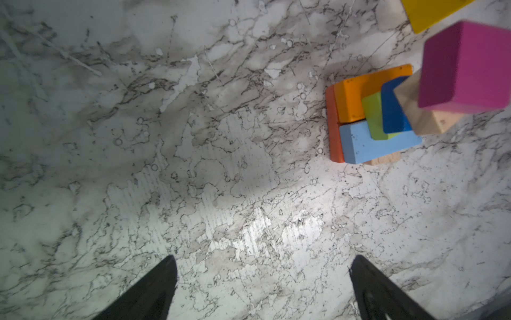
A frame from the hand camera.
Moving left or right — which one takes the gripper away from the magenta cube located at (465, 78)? left
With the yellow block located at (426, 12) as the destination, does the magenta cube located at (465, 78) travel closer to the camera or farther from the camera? farther
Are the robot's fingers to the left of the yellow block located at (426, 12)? yes
